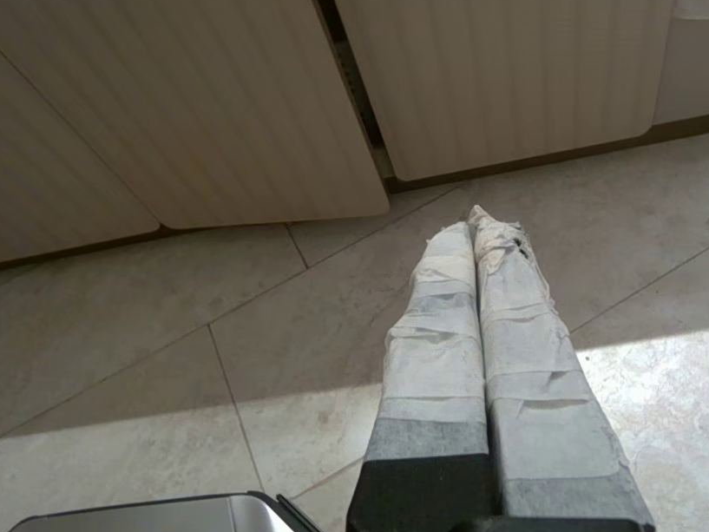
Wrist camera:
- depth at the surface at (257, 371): 86.7 centimeters.
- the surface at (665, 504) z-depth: 58.6 centimeters.
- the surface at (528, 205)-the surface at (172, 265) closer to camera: The surface at (528, 205).
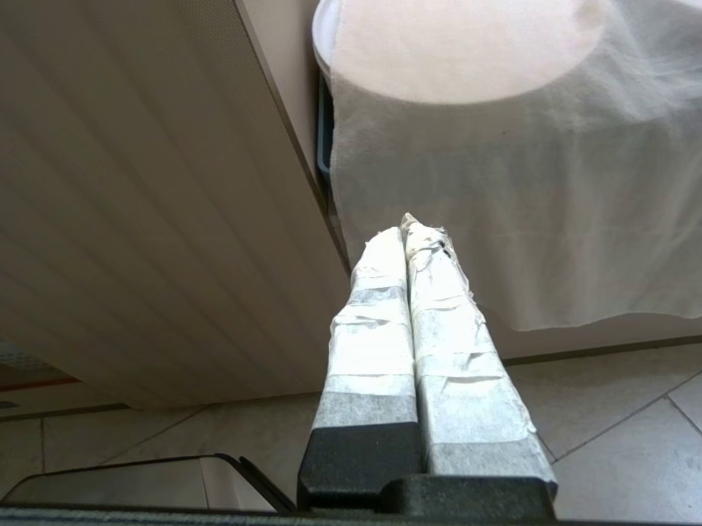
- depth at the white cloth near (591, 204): 38.6 centimeters.
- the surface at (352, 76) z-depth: 37.0 centimeters.
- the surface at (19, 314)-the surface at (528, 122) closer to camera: The surface at (528, 122).
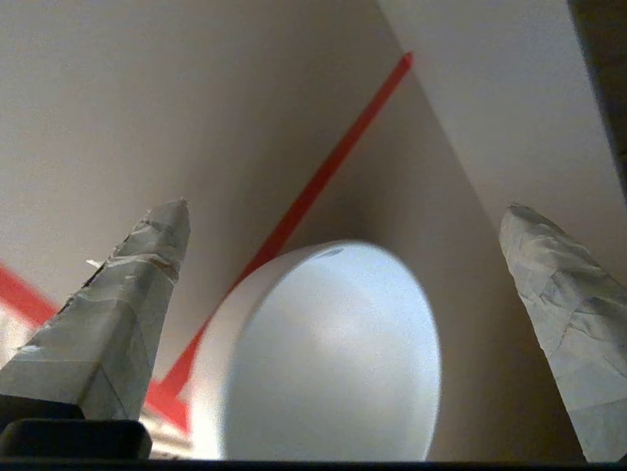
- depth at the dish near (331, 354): 19.8 centimeters.
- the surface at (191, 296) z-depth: 18.0 centimeters.
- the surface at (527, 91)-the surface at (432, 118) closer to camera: The surface at (527, 91).
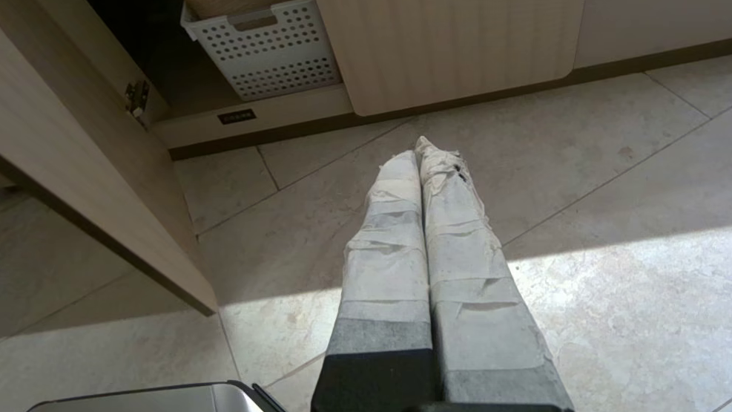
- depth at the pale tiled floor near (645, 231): 72.4 centimeters.
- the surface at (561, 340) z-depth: 67.1 centimeters.
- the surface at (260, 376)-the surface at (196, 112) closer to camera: The surface at (260, 376).
